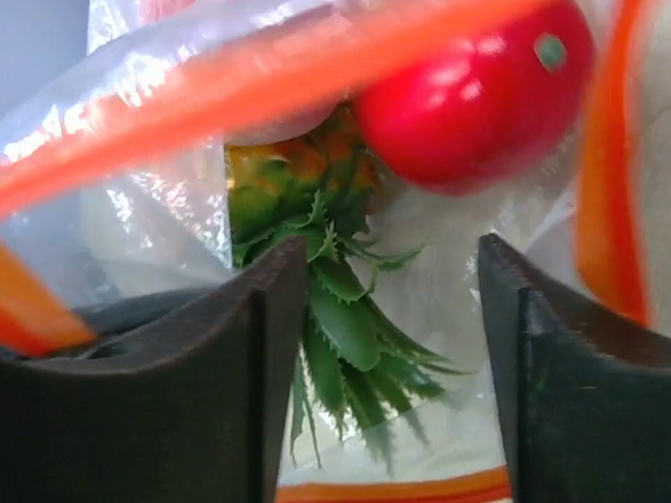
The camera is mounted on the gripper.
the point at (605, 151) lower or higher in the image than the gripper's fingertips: higher
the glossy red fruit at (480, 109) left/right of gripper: right
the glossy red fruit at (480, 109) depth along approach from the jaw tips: 0.018 meters
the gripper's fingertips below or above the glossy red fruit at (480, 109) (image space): below
